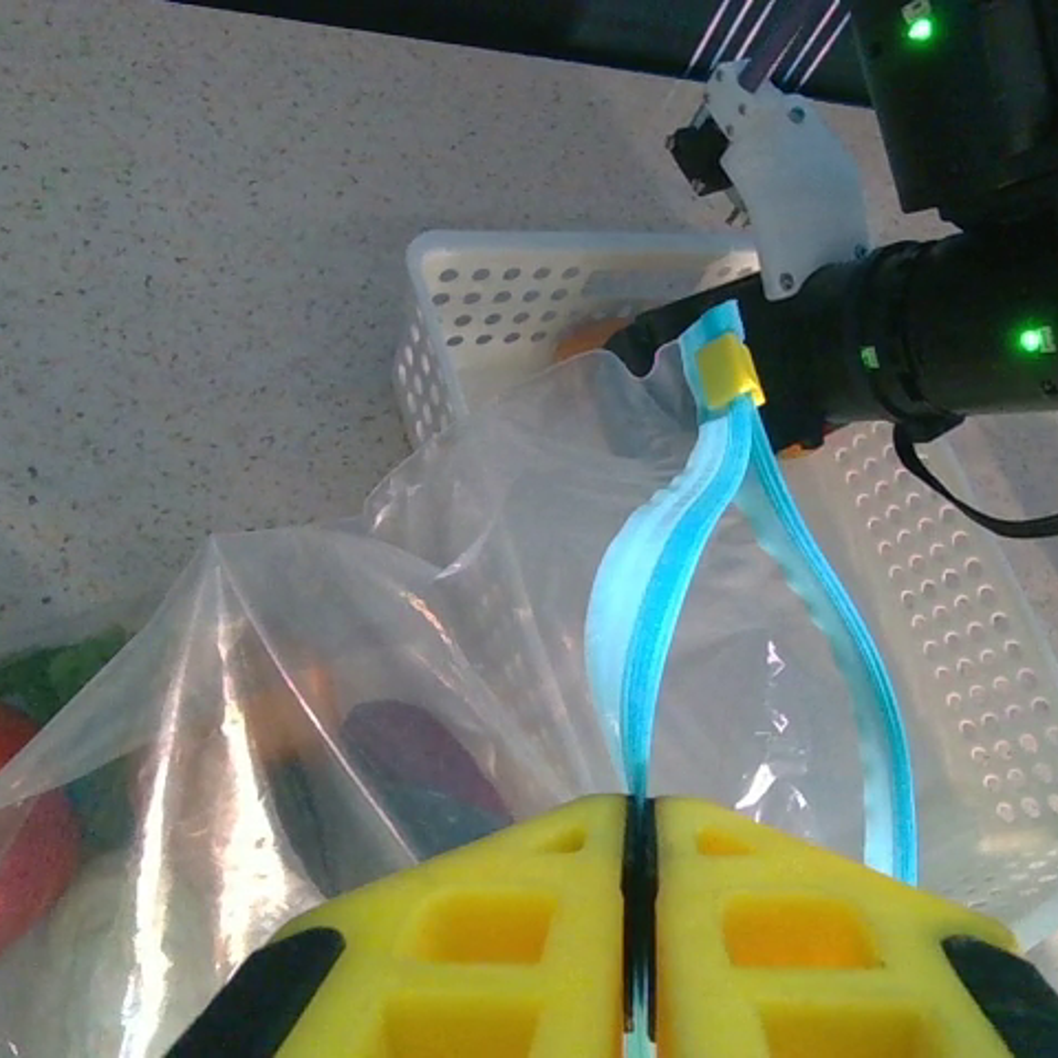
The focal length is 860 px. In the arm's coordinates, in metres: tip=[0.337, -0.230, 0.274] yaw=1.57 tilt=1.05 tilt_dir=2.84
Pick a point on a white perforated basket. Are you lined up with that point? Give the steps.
White perforated basket: pixel (1021, 810)
Going straight down, the gripper lands at: (303, 944)
Gap right in the picture ≈ 0.317 m
Gap up in the picture ≈ 0.065 m
Picture right, in the arm's axes = (cos(yaw), sin(yaw)) = (cos(1.57), sin(1.57)) = (0.001, 1.000)
Picture up, in the arm's axes = (-sin(yaw), cos(yaw)) = (-1.000, 0.001)
Move = gap right × picture right + gap up × picture up = 0.317 × (0.001, 1.000) + 0.065 × (-1.000, 0.001) = (-0.065, 0.317) m
New position = tip + move = (0.337, -0.230) + (-0.065, 0.317) = (0.272, 0.087) m
Distance to move = √((-0.065)² + 0.317²) = 0.324 m
Lined up (within 0.02 m)? 0.324 ≥ 0.02, so no
